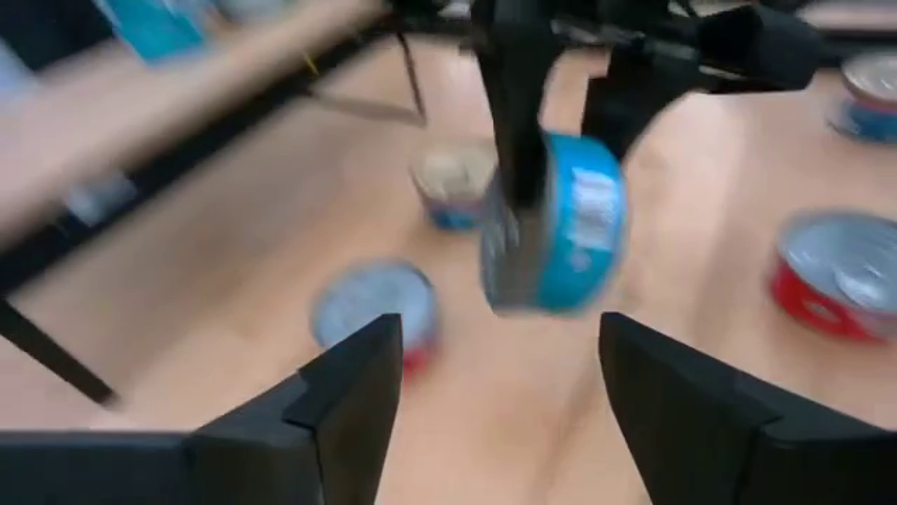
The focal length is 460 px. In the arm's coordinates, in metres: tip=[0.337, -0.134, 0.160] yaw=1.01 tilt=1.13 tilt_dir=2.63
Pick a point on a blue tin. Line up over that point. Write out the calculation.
Blue tin: pixel (559, 226)
Where the gripper would land: below the image
Gap right in the image: about 0.028 m
Gap up in the image: about 0.063 m
Image right, in the arm's axes = (cos(yaw), sin(yaw)) = (cos(1.01), sin(1.01)) = (0.532, 0.847)
Image up, in the arm's axes = (-sin(yaw), cos(yaw)) = (-0.847, 0.532)
Move = gap right * image right + gap up * image up = 0.028 * (0.532, 0.847) + 0.063 * (-0.847, 0.532) = (-0.038, 0.057) m
Goal = tip + move = (0.337, -0.134) + (-0.038, 0.057) = (0.299, -0.077) m
Distance to move = sqrt((-0.038)^2 + 0.057^2) = 0.069 m
Lined up to begin with (within 0.02 m)? 0.069 >= 0.02, so no
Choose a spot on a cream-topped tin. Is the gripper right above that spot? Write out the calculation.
Cream-topped tin: pixel (452, 184)
Where the gripper would land: below the image
Gap right in the image: about -0.024 m
Gap up in the image: about 0.243 m
Image right, in the arm's axes = (cos(yaw), sin(yaw)) = (cos(1.01), sin(1.01)) = (0.532, 0.847)
Image up, in the arm's axes = (-sin(yaw), cos(yaw)) = (-0.847, 0.532)
Move = gap right * image right + gap up * image up = -0.024 * (0.532, 0.847) + 0.243 * (-0.847, 0.532) = (-0.219, 0.109) m
Goal = tip + move = (0.337, -0.134) + (-0.219, 0.109) = (0.118, -0.025) m
Distance to move = sqrt((-0.219)^2 + 0.109^2) = 0.245 m
Lined up (within 0.02 m)? 0.245 >= 0.02, so no
